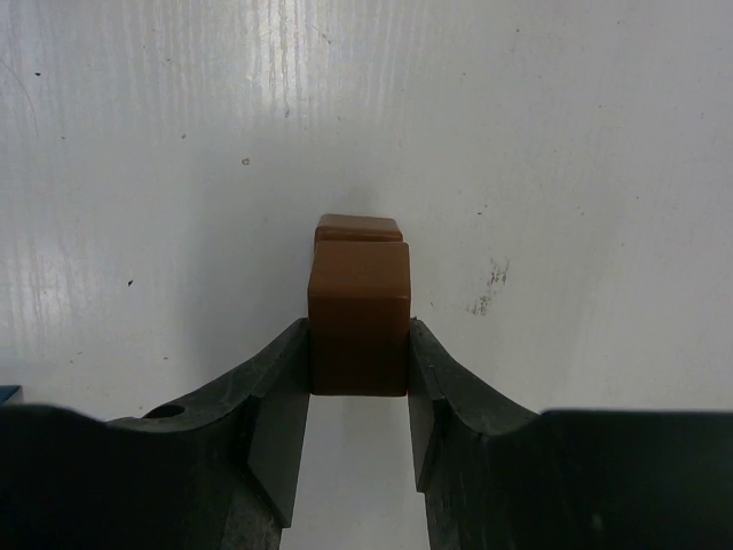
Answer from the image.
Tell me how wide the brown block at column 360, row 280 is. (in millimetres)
29 mm
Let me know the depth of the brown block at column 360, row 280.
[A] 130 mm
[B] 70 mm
[A]
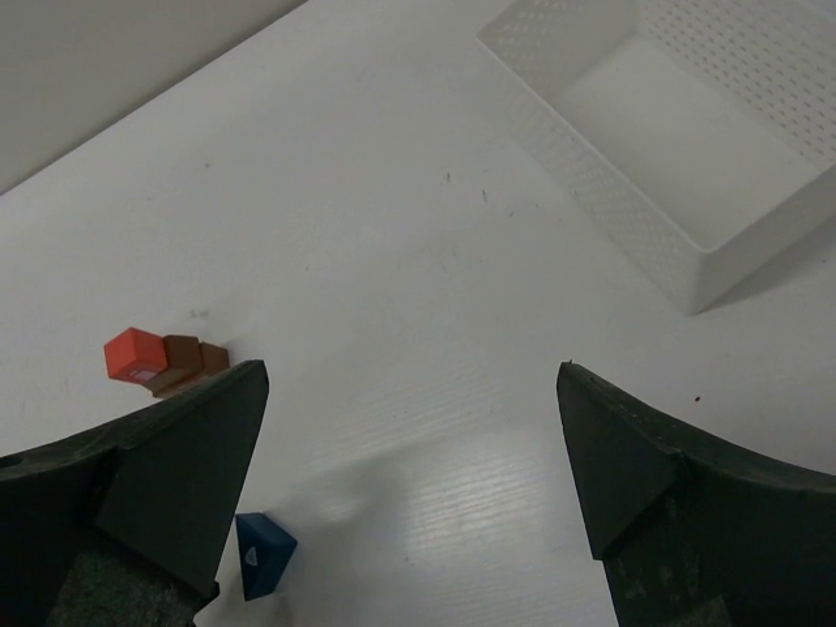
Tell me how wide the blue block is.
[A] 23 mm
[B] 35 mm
[B]
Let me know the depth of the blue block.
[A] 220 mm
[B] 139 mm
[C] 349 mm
[C]
